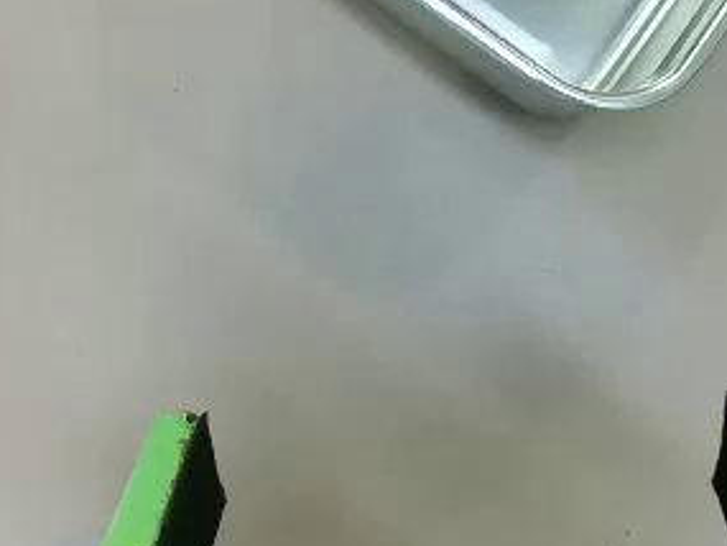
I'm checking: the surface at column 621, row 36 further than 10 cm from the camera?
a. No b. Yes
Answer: b. Yes
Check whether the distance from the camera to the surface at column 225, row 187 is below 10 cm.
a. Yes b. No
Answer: b. No
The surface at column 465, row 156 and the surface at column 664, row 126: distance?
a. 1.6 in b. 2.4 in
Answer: b. 2.4 in
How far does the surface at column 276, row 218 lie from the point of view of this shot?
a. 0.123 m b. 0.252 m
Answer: b. 0.252 m
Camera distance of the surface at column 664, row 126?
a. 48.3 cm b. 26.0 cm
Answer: b. 26.0 cm
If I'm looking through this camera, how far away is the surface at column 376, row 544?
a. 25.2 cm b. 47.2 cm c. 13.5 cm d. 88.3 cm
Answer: a. 25.2 cm
